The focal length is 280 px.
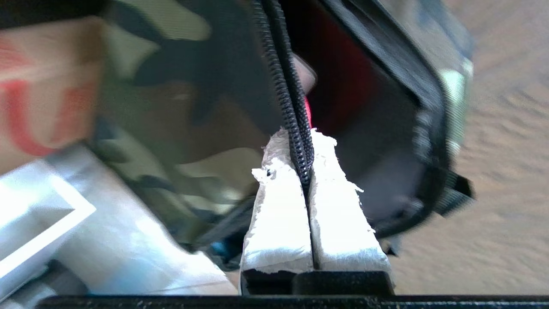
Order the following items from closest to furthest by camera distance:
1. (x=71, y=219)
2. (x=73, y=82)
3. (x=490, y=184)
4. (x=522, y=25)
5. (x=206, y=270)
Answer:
(x=522, y=25), (x=490, y=184), (x=73, y=82), (x=71, y=219), (x=206, y=270)

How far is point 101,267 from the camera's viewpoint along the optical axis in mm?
1207

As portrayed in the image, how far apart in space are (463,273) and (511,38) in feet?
0.969

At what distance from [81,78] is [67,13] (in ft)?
0.278

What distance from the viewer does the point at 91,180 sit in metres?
0.702

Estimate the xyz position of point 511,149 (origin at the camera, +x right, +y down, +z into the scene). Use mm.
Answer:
(235, -8, 273)

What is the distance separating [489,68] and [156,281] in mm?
1051

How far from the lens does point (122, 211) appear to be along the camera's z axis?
0.801 meters

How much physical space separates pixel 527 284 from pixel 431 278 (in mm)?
105

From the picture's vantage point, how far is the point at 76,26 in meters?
0.390

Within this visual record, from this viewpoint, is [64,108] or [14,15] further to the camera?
[64,108]

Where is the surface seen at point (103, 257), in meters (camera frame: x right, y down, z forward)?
(-0.685, 0.403, 1.107)

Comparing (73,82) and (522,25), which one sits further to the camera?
(73,82)

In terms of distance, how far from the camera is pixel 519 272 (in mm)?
332

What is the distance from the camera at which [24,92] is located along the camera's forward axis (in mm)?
336

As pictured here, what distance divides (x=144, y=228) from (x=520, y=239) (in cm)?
80.7

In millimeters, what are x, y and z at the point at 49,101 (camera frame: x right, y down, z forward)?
(-317, -78, 389)

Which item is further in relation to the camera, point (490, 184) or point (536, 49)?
point (490, 184)

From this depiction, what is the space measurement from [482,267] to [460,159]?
0.524ft

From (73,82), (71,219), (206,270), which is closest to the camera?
(73,82)

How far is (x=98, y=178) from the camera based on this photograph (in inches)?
29.52

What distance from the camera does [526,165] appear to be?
0.274 metres

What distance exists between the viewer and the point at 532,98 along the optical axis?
0.246 meters
